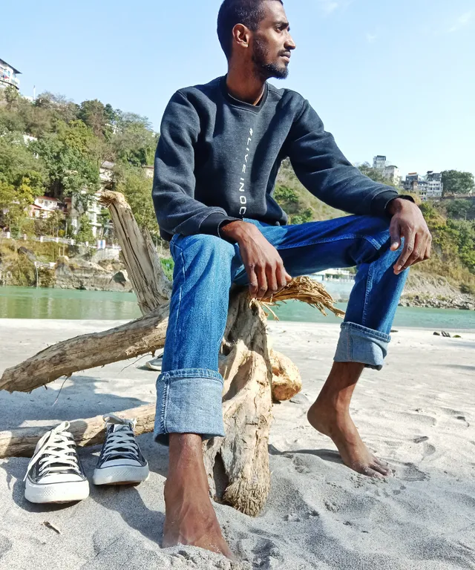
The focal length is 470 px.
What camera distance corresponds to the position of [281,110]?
215 centimetres

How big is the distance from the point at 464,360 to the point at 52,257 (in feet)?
157

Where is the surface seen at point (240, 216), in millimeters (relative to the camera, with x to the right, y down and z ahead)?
(15, -304, 2064)

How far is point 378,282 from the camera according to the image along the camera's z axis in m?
1.85

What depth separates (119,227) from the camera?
361 cm

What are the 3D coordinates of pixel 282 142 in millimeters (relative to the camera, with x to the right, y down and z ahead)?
(204, -645, 2119)

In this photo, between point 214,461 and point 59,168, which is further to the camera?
point 59,168

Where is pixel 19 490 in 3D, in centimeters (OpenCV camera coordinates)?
(-66, 62, 142)

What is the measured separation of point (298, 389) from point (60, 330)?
6.82 metres

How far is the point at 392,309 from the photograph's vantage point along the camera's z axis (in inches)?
74.7

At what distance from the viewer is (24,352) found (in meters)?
5.57

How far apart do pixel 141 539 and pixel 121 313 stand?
16408 mm

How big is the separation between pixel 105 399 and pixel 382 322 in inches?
85.2

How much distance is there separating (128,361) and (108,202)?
224cm

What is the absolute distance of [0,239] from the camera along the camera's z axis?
4694cm

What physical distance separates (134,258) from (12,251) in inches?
1869

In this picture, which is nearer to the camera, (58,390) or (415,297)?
(58,390)

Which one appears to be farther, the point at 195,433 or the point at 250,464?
the point at 250,464

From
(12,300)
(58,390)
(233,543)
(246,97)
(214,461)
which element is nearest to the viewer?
(233,543)

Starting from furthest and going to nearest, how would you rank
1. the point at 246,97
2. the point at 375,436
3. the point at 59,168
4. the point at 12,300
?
the point at 59,168 → the point at 12,300 → the point at 375,436 → the point at 246,97

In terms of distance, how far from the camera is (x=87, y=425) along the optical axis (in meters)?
1.84

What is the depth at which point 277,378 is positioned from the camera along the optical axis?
3.26m

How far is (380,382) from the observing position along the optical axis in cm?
438
